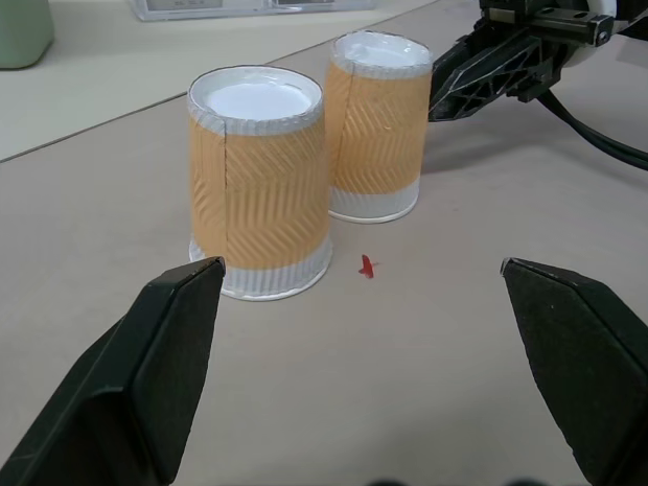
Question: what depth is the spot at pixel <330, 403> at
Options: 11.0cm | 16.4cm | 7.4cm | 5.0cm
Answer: 16.4cm

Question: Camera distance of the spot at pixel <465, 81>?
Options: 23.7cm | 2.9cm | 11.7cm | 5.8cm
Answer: 23.7cm

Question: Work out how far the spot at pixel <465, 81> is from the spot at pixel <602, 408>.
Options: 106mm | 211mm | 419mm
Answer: 211mm

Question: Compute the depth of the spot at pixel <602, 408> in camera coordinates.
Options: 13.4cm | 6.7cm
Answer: 6.7cm

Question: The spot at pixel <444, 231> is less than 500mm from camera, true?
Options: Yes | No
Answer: Yes

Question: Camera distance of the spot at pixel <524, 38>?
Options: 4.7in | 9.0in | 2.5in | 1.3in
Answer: 9.0in

